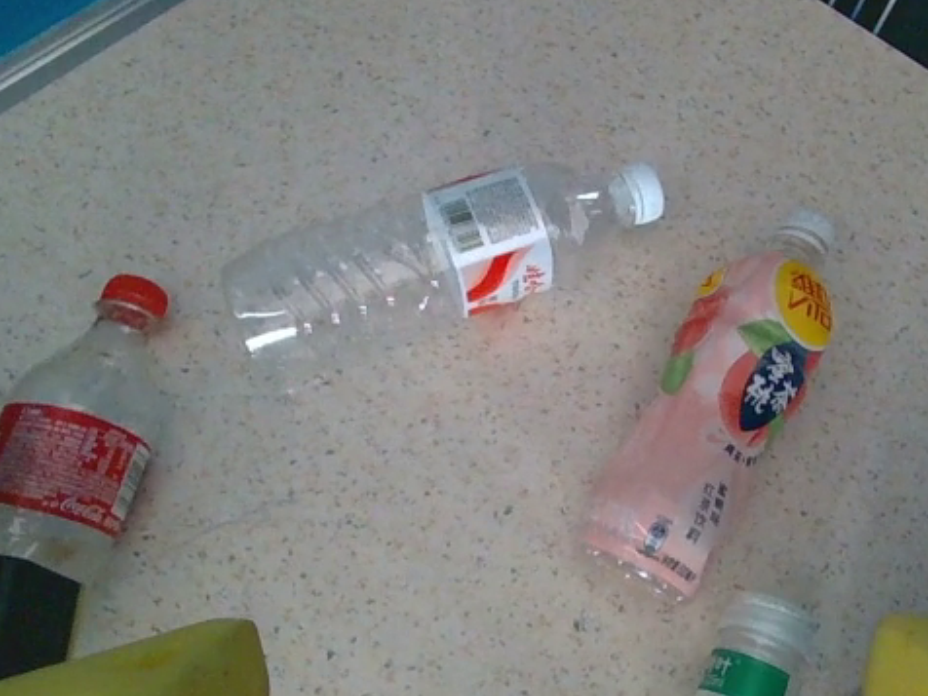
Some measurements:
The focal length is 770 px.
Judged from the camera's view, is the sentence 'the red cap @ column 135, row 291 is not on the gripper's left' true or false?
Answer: false
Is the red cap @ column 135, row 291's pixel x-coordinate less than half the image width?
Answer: yes
